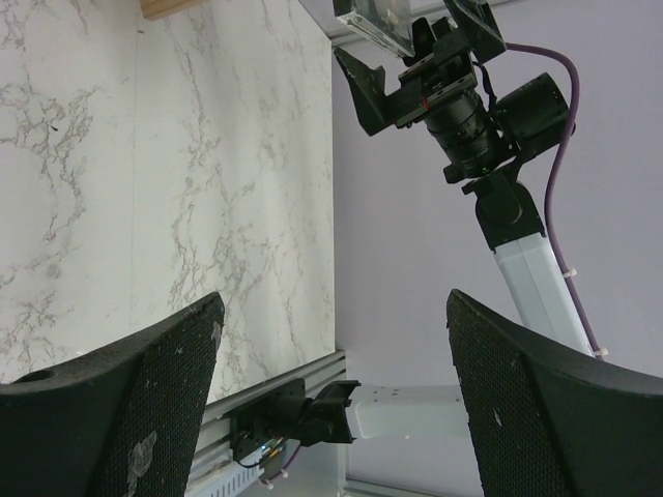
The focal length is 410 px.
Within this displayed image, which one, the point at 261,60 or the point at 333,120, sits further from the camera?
the point at 333,120

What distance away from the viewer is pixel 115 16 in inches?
16.32

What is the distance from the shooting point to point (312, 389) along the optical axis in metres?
0.77

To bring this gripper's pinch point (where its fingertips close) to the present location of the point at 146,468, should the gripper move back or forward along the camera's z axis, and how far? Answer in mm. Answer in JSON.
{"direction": "back", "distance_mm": 58}

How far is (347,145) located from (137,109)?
0.56 meters

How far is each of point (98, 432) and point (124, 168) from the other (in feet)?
1.33

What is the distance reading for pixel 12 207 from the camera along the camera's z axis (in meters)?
0.32

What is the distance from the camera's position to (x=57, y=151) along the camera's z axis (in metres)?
0.35

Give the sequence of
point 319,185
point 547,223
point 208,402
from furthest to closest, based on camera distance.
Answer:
point 319,185
point 208,402
point 547,223

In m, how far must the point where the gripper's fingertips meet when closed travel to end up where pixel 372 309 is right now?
0.76

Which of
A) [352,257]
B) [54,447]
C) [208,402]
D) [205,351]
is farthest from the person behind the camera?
[352,257]

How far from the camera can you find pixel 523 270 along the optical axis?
0.43 m

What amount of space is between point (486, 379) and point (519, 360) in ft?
0.07

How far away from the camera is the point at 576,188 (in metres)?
0.75

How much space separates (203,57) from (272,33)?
0.697ft

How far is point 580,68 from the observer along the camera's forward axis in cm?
75.6

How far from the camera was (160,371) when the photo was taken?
9.7 cm

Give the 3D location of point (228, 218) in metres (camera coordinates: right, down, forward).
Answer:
(-0.153, -0.043, 0.569)

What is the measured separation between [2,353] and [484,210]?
44.9 cm

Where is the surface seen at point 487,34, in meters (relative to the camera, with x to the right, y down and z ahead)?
(0.116, -0.166, 0.310)

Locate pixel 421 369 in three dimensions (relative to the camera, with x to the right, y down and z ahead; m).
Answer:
(0.177, 0.253, 0.857)

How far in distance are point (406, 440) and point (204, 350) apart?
2.736ft

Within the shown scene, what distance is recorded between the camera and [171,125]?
18.83 inches

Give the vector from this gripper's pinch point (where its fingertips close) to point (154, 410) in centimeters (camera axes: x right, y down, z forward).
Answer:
(-4.1, 1.9, -5.5)

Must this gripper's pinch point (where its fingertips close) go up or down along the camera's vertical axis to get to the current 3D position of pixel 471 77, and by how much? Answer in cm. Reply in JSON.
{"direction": "up", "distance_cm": 16.9}

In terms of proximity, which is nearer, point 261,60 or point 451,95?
point 451,95

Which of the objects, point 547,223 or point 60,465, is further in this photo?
point 547,223
